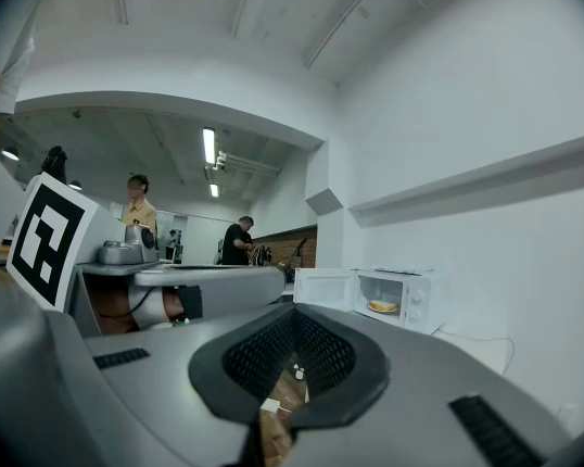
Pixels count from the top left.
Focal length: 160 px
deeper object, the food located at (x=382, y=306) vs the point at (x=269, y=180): point at (x=269, y=180)
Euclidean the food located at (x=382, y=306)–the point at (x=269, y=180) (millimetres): 4120
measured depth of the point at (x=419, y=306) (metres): 0.512
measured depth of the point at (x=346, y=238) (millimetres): 1283
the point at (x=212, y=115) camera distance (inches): 45.3
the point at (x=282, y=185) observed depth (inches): 125.7
